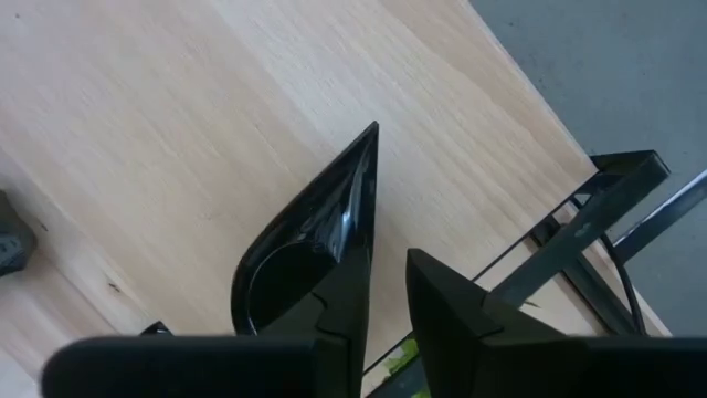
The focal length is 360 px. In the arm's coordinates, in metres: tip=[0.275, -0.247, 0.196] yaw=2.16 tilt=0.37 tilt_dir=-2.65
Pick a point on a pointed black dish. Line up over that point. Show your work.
Pointed black dish: pixel (320, 230)
Going straight down, the gripper lands at: (373, 242)
Gap right in the image ≈ -0.022 m
Gap up in the image ≈ 0.006 m
Image right, in the arm's axes = (cos(yaw), sin(yaw)) = (cos(2.16), sin(2.16)) = (-0.556, 0.831)
Image up, in the arm's axes = (-sin(yaw), cos(yaw)) = (-0.831, -0.556)
Move = gap right · image right + gap up · image up = -0.022 · (-0.556, 0.831) + 0.006 · (-0.831, -0.556) = (0.007, -0.022) m
Target = tip + move = (0.275, -0.247) + (0.007, -0.022) = (0.282, -0.269) m
Length of the move = √(0.007² + (-0.022)²) = 0.023 m
Lined up before the move (within 0.02 m)? 0.023 ≥ 0.02, so no
